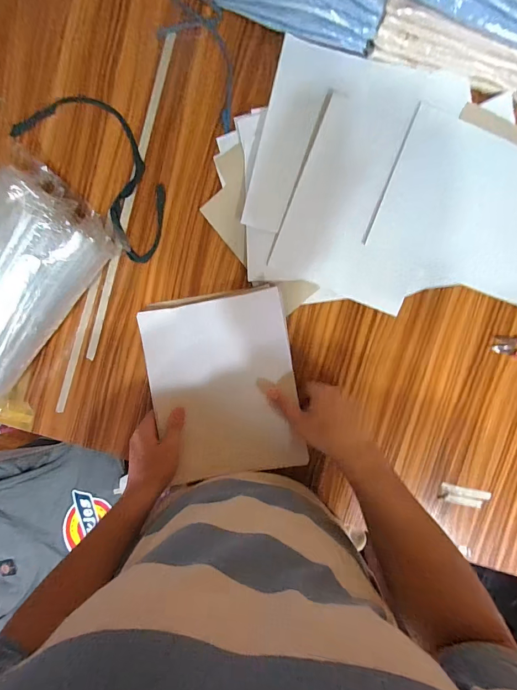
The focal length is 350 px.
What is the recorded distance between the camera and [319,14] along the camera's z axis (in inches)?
20.11

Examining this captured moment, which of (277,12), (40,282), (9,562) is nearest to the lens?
(40,282)

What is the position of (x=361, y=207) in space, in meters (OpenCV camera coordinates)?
(0.142, -0.188, 0.545)

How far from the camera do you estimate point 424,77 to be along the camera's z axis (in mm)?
555

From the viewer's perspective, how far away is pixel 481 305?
558 mm

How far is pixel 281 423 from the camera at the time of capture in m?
0.501

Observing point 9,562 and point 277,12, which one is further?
point 9,562

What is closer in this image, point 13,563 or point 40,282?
point 40,282

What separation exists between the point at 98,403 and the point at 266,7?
581 millimetres

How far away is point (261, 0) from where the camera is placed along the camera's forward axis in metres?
0.507

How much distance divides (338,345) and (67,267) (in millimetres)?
397

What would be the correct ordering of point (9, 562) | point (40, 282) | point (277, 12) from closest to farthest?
point (40, 282), point (277, 12), point (9, 562)

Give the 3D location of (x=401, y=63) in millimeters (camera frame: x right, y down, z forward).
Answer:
(189, -374, 552)

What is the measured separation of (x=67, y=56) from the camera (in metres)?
0.545

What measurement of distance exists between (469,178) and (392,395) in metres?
0.317

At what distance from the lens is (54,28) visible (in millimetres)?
543

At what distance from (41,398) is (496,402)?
69.8 cm

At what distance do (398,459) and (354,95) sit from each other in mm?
523

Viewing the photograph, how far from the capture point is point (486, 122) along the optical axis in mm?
559

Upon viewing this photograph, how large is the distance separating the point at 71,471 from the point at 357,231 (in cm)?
79.5

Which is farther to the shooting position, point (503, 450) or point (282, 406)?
point (503, 450)

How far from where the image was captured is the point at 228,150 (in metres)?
0.546

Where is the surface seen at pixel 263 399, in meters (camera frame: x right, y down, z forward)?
(0.004, 0.084, 0.506)
